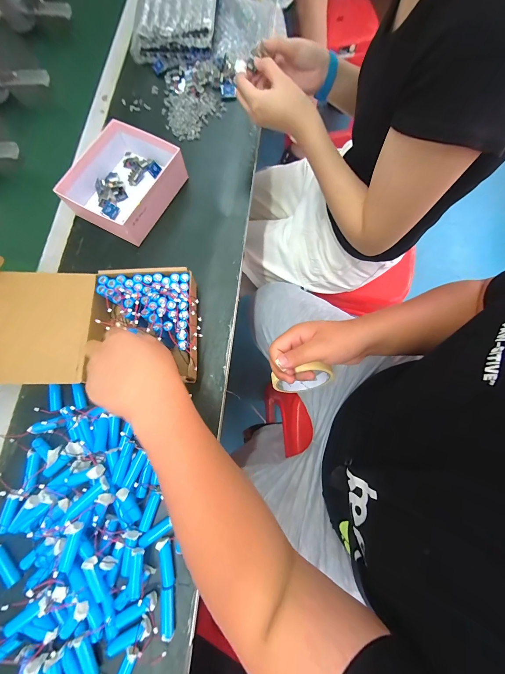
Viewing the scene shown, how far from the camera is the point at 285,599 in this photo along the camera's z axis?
231 millimetres

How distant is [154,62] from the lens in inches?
21.67

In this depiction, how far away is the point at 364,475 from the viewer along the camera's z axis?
1.031 ft

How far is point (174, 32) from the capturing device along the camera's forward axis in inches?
20.26

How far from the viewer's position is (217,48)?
1.831 feet

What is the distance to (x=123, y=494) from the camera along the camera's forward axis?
0.334m

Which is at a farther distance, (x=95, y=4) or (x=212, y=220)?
(x=95, y=4)

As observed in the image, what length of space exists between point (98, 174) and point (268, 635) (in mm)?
651

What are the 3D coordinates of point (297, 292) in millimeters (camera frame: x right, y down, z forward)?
(102, -100, 597)

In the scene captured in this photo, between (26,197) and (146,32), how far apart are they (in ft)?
1.356

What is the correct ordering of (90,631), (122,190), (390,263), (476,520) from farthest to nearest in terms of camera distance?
(390,263), (122,190), (90,631), (476,520)

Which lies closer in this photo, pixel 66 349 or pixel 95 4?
pixel 66 349

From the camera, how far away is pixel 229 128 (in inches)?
20.32

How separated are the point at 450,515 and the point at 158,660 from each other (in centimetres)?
38.0

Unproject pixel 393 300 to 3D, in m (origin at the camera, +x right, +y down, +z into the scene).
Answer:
(0.386, -0.101, 0.734)

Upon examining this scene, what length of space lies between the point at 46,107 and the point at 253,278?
2.042 ft

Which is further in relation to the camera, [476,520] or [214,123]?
[214,123]

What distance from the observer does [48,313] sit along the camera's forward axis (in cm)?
37.8

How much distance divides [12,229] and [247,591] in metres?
0.764

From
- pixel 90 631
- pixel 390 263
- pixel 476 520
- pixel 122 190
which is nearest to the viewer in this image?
pixel 476 520

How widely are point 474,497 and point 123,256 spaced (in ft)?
1.788

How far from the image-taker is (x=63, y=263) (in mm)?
452

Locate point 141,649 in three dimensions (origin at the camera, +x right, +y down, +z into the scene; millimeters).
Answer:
(-133, 373, 319)
